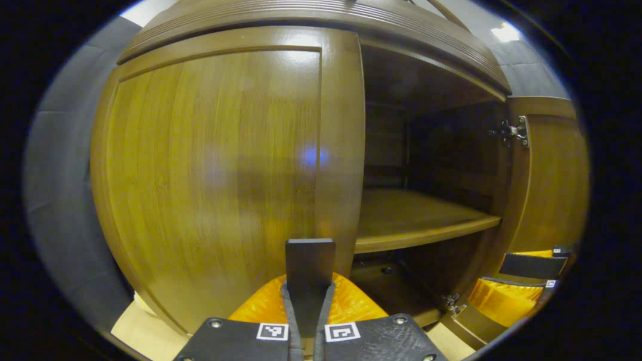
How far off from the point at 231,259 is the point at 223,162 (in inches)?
3.74

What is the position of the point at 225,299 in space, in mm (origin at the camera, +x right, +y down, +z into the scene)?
(-98, 144, 146)

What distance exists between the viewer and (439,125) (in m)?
0.388

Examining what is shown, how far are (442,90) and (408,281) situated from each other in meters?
0.547

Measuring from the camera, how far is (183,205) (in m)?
0.124

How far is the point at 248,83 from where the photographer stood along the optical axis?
0.395 ft

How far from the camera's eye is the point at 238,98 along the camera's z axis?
0.402 feet

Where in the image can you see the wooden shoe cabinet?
[306, 11]

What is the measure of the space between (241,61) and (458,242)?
0.481 metres

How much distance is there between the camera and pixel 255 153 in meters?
0.133

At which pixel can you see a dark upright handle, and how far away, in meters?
[310,261], 0.108 meters

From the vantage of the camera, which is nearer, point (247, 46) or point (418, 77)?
point (247, 46)

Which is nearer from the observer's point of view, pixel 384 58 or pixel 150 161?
pixel 150 161

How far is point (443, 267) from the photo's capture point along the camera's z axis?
1.107ft

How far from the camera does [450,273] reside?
0.990ft

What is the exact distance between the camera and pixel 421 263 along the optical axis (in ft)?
1.402

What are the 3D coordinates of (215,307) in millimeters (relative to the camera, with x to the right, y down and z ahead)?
(-117, 167, 147)

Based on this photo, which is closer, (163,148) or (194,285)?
(163,148)

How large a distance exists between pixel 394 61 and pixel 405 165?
444 mm
